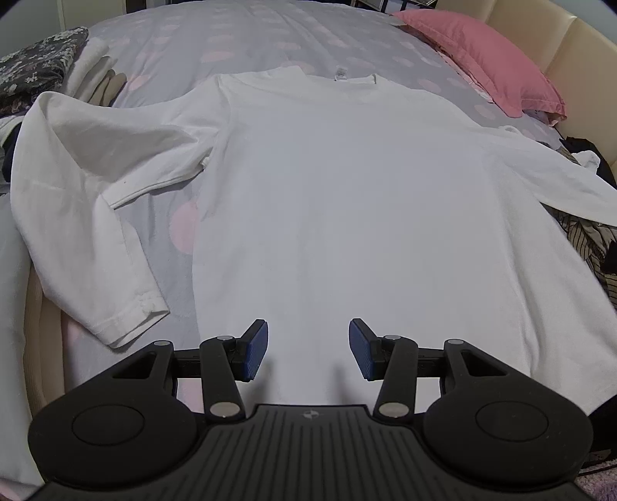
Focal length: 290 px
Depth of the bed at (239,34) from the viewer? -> 0.524 m
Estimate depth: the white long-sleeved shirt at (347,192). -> 0.305 m
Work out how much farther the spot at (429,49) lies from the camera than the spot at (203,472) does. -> 0.692 m
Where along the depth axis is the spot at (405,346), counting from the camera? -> 0.095 m
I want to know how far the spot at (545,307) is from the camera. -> 0.292 m
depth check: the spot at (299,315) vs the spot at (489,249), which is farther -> the spot at (489,249)
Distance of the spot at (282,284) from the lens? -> 0.241 m
